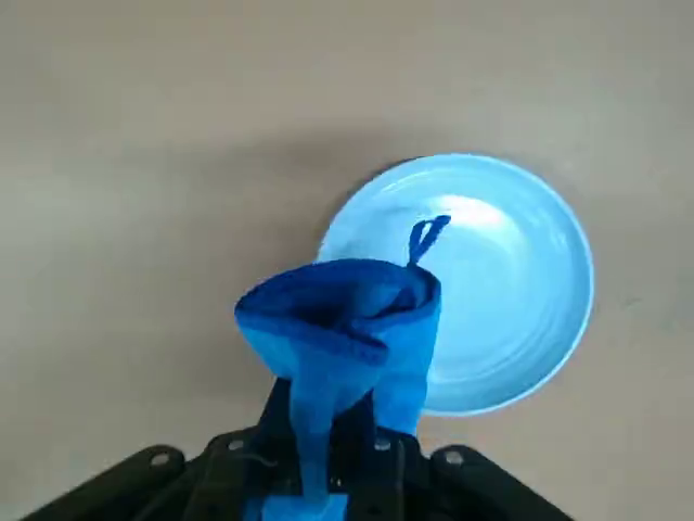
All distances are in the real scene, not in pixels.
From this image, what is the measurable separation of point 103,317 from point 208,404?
0.394 ft

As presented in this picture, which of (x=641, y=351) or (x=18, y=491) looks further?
(x=18, y=491)

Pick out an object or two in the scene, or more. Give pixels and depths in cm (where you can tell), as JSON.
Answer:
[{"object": "plate", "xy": [511, 316], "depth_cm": 32.0}, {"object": "cloth", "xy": [347, 325]}]

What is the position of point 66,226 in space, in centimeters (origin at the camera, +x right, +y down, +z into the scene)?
(-23.8, -3.3, 35.0)

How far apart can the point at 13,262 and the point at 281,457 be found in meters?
0.379

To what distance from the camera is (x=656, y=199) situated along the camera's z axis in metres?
0.294

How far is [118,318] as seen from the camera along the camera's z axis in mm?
365

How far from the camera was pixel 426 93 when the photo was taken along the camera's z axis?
0.294 m

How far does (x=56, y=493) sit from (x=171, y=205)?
334 mm

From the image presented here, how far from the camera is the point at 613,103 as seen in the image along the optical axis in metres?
0.282

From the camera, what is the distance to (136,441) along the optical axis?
39.6 centimetres

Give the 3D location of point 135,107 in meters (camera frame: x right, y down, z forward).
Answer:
(-0.165, -0.120, 0.319)

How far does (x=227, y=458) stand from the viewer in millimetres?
96

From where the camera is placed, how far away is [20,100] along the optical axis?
0.328 m

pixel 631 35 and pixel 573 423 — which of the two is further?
pixel 573 423

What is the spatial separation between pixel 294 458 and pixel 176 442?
0.336 meters

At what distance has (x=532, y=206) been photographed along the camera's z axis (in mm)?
291

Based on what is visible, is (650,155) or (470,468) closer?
(470,468)
